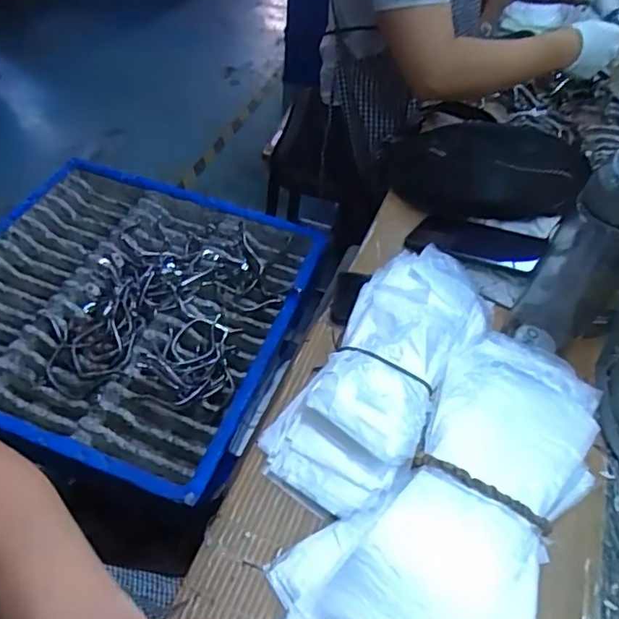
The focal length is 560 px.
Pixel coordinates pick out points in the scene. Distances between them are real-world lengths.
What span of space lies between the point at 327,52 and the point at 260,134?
1.209 m

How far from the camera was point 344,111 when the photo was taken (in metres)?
1.047

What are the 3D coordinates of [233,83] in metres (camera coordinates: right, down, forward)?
(-0.343, -1.000, 2.503)

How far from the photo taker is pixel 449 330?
0.588 m

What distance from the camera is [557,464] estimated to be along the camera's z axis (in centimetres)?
49.5

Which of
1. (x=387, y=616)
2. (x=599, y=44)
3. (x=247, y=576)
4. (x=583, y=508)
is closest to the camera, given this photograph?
(x=387, y=616)

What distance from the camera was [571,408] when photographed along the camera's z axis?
0.537 m

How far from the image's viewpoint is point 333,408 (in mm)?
505

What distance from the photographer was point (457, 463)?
49.1cm

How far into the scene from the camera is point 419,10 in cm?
76.9

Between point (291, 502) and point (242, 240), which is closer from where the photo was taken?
point (291, 502)

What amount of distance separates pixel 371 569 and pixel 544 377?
258mm

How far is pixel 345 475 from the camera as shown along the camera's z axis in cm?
50.6

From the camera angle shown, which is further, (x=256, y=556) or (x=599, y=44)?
(x=599, y=44)

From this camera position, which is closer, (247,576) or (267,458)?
(247,576)

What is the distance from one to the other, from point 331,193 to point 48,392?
670 millimetres

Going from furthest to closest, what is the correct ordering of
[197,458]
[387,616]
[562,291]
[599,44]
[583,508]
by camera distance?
[599,44] → [197,458] → [562,291] → [583,508] → [387,616]

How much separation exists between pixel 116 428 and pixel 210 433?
0.132m

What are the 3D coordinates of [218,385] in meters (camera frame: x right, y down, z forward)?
(-0.137, 0.113, 0.821)

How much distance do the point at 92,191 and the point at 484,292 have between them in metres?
0.806

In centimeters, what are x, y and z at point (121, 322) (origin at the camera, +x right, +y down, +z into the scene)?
(-30.0, 2.2, 87.4)

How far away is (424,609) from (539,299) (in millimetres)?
384

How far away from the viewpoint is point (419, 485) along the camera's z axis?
48.8 centimetres
